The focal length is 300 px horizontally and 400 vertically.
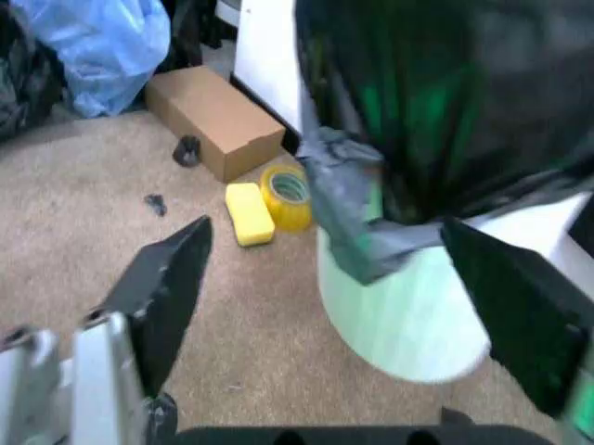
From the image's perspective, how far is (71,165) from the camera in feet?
1.802

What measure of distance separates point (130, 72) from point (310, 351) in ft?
1.818

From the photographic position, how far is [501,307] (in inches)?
3.62

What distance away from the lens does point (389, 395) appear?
448 mm

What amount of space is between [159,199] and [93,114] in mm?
259

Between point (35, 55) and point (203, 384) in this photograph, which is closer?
point (203, 384)

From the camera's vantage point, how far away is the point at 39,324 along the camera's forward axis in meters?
0.374

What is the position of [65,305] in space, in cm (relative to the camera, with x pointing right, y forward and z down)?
(-30.2, 39.7, 8.2)

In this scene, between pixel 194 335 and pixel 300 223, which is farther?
pixel 300 223

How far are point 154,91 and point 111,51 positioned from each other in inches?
4.20

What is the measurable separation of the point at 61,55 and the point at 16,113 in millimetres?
136

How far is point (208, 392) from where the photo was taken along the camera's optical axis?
1.253ft

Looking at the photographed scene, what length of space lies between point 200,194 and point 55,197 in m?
0.237

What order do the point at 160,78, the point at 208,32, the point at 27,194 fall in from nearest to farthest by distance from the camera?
the point at 27,194 < the point at 160,78 < the point at 208,32

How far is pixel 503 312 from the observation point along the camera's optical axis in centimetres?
9.1

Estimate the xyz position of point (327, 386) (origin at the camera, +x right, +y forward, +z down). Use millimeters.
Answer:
(50, 432, 175)

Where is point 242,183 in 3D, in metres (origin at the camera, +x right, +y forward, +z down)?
(-0.110, 0.668, -0.068)

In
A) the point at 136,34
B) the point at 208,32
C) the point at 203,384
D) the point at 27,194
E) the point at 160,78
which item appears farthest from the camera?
the point at 208,32

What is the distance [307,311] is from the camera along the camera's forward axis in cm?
50.6

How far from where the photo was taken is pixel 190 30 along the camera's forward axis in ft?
2.862

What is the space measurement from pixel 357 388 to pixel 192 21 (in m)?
0.866

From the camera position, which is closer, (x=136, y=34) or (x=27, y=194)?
(x=27, y=194)

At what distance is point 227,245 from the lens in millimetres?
545
